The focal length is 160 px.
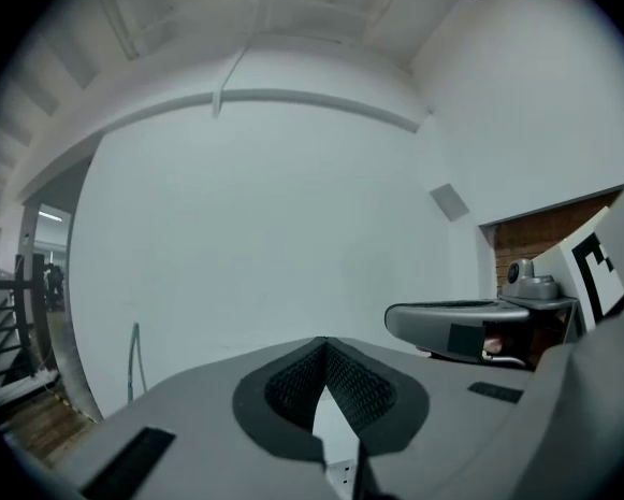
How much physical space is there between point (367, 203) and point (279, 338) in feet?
2.27

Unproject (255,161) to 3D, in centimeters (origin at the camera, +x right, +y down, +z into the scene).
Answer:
(-25.4, -39.1, 65.9)

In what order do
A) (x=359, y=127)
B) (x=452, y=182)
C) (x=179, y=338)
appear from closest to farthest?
(x=179, y=338) → (x=452, y=182) → (x=359, y=127)

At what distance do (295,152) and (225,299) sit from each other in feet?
2.30

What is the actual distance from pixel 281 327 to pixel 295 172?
25.48 inches

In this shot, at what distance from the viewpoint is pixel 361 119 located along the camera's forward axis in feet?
2.58

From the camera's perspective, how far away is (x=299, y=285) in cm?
61.7

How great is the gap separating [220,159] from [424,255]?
3.564 feet

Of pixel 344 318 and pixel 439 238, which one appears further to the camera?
pixel 439 238

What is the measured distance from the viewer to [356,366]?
0.07 m

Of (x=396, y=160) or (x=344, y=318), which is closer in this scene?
(x=344, y=318)

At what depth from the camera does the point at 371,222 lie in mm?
698

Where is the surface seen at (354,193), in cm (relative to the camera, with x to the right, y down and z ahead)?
(19.4, -26.2, 70.6)

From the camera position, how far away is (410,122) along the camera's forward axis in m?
0.80

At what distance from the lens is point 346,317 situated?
623 mm

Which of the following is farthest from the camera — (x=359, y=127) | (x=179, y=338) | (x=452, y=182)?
(x=359, y=127)

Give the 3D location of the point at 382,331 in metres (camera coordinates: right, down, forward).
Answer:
(0.317, 0.368, 0.637)

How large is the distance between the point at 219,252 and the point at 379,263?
0.67 meters

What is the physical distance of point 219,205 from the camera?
0.61m

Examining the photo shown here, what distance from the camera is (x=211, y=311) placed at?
556 millimetres

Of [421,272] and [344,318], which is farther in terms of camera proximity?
[421,272]

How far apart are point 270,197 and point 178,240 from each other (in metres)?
0.42

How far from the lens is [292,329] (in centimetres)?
58.9
